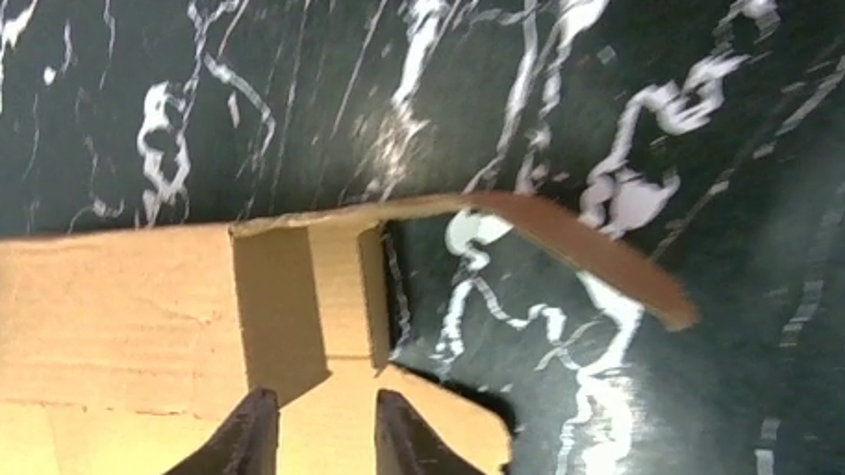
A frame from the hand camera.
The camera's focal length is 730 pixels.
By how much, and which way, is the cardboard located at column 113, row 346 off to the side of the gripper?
2.3 in left
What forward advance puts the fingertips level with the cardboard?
1.6 in
